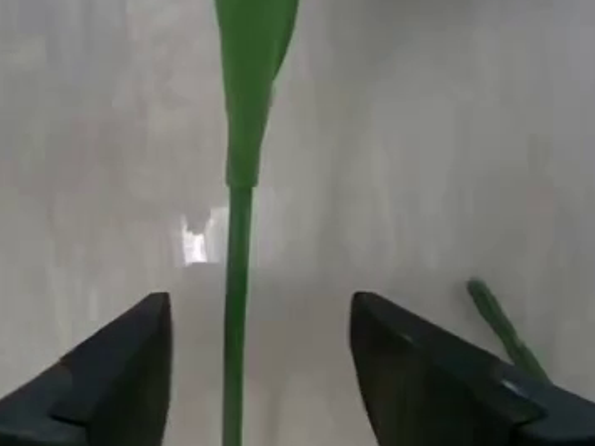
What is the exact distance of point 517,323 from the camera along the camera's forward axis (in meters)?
0.144

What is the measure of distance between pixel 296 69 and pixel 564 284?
0.283 feet

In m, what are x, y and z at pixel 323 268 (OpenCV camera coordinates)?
(0.006, 0.012, 0.148)

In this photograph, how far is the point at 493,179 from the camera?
0.145 metres

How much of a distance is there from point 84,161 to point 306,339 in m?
0.082

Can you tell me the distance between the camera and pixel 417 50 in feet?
0.482

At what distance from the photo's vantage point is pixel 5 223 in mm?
155

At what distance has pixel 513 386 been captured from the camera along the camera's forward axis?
7.2 cm

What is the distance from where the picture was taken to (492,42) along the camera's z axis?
0.477ft

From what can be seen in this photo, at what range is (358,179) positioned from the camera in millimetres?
148

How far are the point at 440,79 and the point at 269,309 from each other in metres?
0.075

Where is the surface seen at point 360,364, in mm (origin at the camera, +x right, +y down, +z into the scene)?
(11, 26, 103)

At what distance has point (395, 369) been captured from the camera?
0.288 ft

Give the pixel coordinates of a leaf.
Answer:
[254, 4]

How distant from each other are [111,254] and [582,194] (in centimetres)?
12.4
